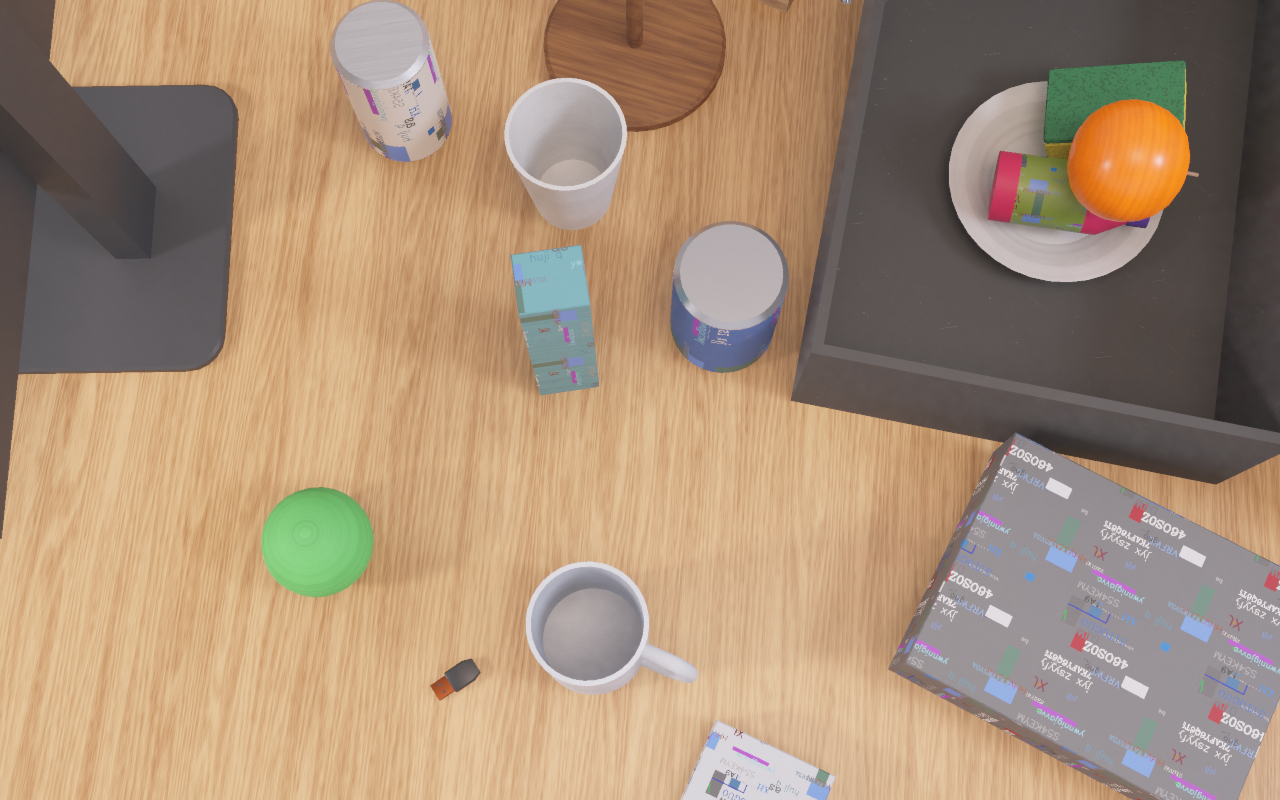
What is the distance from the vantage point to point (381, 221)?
101.8cm

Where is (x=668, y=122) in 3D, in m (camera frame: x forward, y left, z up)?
(1.028, -0.021, 0.205)

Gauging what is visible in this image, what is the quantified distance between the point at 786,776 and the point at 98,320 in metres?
0.57

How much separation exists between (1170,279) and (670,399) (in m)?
0.37

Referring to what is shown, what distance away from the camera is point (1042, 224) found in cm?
97.6

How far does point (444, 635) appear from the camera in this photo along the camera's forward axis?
0.94 meters

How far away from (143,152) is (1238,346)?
2.594 ft

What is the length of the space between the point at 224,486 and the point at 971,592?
51.0cm

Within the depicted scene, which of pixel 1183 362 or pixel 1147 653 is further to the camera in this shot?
pixel 1183 362

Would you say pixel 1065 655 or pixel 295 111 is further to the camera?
pixel 295 111

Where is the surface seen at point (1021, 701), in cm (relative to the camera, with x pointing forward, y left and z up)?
(87.0, -23.8, -18.8)

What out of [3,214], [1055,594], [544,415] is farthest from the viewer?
[544,415]

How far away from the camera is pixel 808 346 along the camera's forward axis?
902 mm

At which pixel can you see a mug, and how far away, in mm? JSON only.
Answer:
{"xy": [595, 630], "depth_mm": 939}

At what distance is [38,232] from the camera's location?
3.297 feet

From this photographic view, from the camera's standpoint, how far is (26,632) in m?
0.94

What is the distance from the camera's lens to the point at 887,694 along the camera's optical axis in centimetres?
93.3

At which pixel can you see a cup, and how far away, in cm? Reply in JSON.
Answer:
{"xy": [567, 149], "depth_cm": 101.2}

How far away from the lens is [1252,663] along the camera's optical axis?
0.88m
